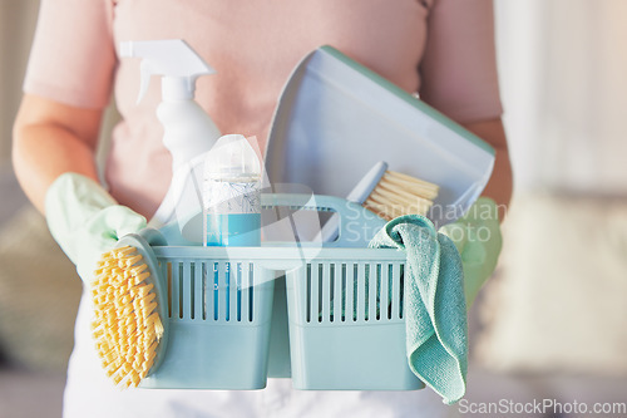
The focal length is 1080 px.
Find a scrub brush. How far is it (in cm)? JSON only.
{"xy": [129, 309], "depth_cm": 108.1}
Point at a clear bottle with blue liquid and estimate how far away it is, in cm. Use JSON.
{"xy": [232, 193], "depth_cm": 115.4}
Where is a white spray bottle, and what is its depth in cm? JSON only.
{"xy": [178, 122], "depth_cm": 125.7}
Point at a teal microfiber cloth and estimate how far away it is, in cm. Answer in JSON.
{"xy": [430, 303], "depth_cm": 109.0}
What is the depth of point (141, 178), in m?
1.425
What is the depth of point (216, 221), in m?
1.154
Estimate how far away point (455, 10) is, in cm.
147.2
